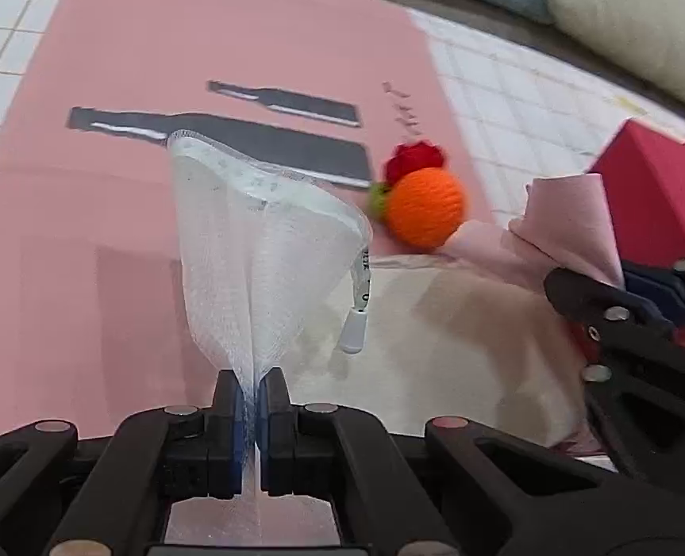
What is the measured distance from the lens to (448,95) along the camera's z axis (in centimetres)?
43.4

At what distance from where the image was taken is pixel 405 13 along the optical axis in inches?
19.63

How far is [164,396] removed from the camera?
0.713 ft

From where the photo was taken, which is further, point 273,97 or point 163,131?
point 273,97

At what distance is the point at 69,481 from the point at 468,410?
209mm

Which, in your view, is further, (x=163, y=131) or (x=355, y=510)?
(x=163, y=131)

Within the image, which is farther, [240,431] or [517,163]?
[517,163]

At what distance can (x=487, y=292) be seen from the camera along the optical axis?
0.31m

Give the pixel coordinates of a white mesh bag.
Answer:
(262,259)

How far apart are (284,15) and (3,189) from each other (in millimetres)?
269

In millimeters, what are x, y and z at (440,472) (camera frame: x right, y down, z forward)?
(17, 32, 93)

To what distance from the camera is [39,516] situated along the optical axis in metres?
0.07

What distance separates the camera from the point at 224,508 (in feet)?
0.65

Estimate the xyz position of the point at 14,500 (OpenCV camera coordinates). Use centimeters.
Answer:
(-4.2, 3.0, 6.5)

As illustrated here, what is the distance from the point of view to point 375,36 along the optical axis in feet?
1.48

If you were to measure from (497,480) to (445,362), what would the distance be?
0.657 ft

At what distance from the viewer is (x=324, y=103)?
0.37 metres

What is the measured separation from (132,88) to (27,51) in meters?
0.07
